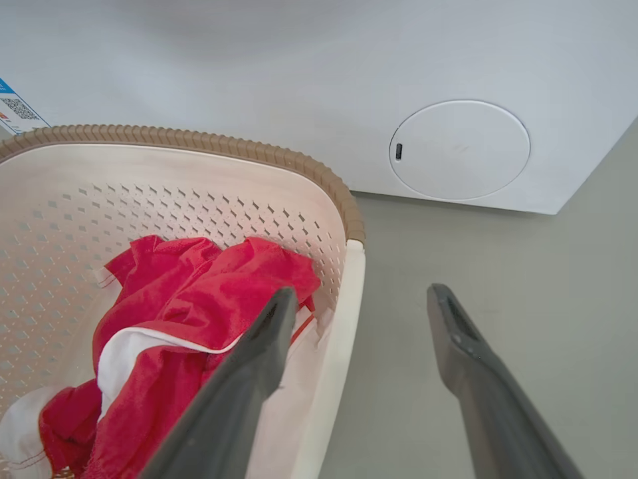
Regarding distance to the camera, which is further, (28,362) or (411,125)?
(28,362)

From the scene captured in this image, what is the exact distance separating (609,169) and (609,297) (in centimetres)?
14.8

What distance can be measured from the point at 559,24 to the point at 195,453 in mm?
213

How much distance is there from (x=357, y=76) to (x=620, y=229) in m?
0.29

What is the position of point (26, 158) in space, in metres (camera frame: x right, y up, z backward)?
(-0.201, 0.056, -0.242)

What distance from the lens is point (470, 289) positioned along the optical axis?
0.29 m

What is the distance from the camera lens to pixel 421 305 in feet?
0.95

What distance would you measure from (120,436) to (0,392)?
0.14 metres

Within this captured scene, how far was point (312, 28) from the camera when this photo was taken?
7.20 inches

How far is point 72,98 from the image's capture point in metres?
0.30

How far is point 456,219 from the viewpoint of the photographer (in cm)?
31.8

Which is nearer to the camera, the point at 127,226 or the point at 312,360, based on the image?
the point at 312,360

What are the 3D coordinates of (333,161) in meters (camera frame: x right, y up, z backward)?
(0.014, 0.066, -0.280)

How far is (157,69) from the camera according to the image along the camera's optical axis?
0.24 metres

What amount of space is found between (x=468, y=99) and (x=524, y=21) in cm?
5.1

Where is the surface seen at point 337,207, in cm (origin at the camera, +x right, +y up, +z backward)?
(1.1, 1.8, -18.3)

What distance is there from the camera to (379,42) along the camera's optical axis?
179mm

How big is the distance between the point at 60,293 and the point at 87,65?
0.620ft

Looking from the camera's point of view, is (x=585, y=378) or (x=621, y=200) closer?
(x=585, y=378)

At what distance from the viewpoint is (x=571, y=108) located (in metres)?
0.18

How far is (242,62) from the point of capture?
218 millimetres
